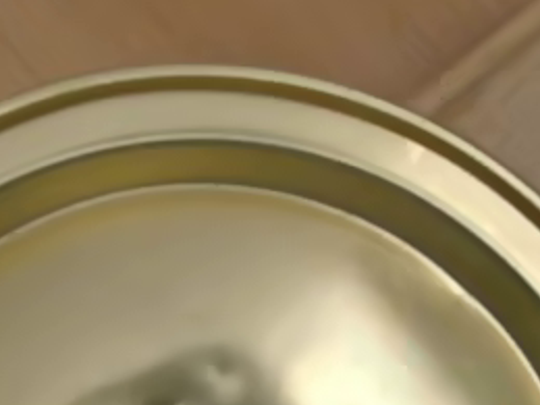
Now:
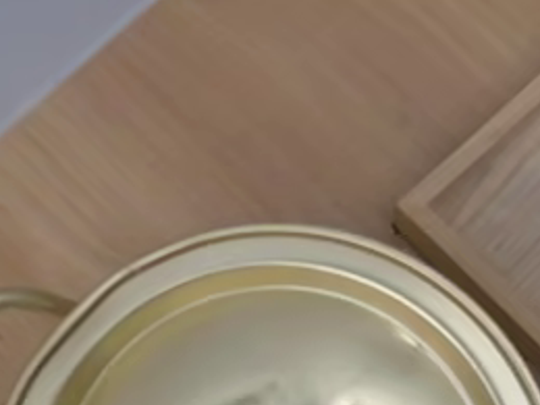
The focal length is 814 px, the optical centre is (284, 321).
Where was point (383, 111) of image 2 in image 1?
[373, 22]
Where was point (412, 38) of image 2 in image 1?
out of view
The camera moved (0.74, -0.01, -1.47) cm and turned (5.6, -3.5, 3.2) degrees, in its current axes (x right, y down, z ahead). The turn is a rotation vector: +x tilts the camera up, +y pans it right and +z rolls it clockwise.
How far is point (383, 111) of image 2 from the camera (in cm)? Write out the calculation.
Same point in image 1: (373, 22)
Lens distortion: small
Corrected for the turn = (373, 22) rotated by (-5.6, 3.5, -3.2) degrees = (406, 102)
Parallax in x = 406 - 383 = 23 px
Pixels from centre = 406 - 284 = 122 px
Depth = (focal length * move right - pixels from centre * move ahead) / parallax = (814 * 0.74 - 122 * (-1.47)) / 23 = (602.36 - (-179.34)) / 23 = 781.7 / 23 = 34.0 cm
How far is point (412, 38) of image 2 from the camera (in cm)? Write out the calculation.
Same point in image 1: out of view, so can't triangulate
Depth ~ 34.5 cm
